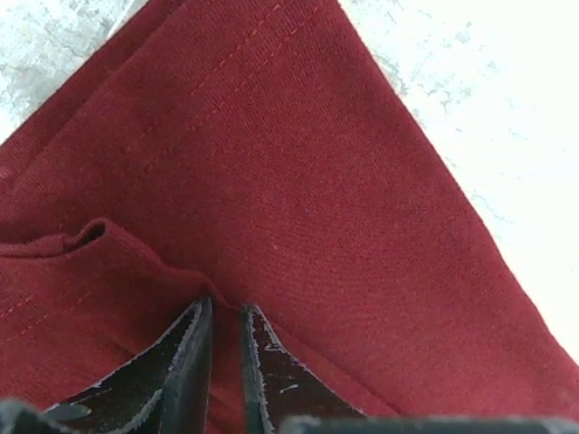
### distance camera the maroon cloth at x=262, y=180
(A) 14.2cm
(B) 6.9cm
A

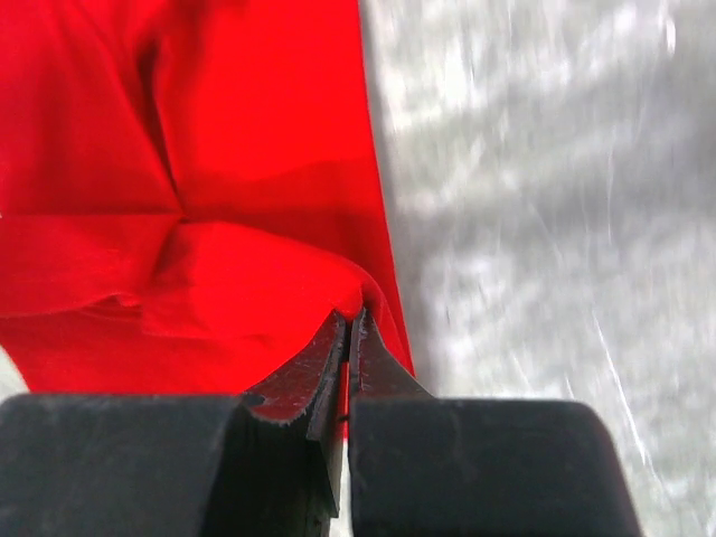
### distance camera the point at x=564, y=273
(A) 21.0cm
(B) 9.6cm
A

